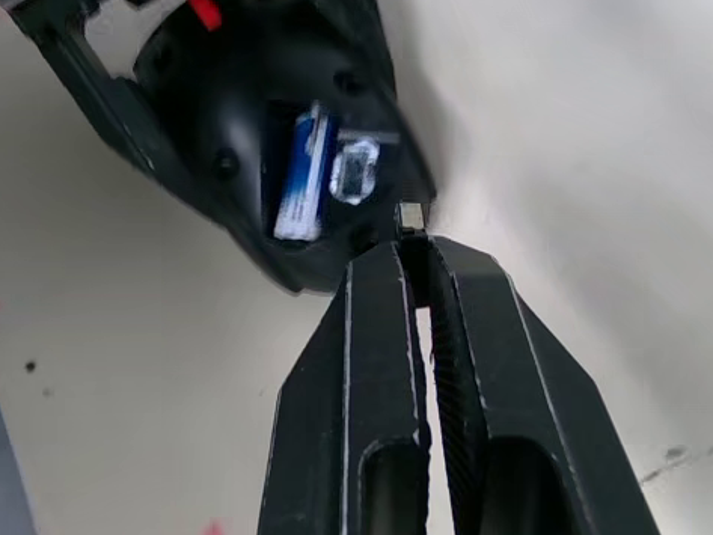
Measured from the camera, the blue-and-white battery is 0.163 metres away.
Edge to edge, the blue-and-white battery spans 0.010 metres.
At its longest, the blue-and-white battery measures roughly 0.037 metres.
